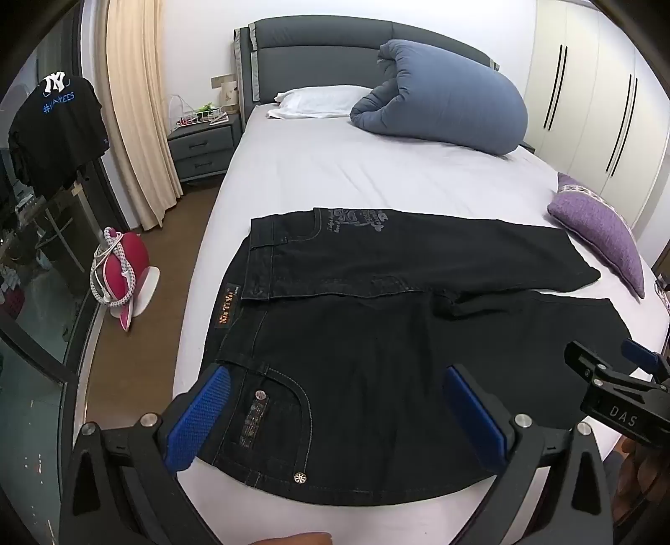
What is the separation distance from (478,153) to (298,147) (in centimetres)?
68.3

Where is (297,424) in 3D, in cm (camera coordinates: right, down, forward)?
(-3.3, 11.5, 19.7)

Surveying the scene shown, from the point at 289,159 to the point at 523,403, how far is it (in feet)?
2.308

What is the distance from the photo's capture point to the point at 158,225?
1.235 metres

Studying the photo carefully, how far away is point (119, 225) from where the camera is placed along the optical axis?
3.710ft

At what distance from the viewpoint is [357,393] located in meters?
0.219

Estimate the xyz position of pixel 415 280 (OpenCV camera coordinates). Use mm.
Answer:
(97, -11, 305)

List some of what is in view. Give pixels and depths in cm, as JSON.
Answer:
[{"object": "nightstand", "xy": [203, 146], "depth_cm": 122.4}, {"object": "white bed", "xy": [335, 176], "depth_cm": 54.5}]

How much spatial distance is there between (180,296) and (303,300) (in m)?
0.874

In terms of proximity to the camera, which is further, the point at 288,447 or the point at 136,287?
the point at 136,287

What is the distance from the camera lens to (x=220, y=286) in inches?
11.82

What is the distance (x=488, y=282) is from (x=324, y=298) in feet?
0.723

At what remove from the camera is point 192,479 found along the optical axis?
0.530 ft

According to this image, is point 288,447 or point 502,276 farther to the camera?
point 502,276

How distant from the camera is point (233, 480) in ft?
0.545

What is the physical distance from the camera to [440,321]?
0.272m

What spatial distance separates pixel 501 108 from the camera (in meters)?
0.638
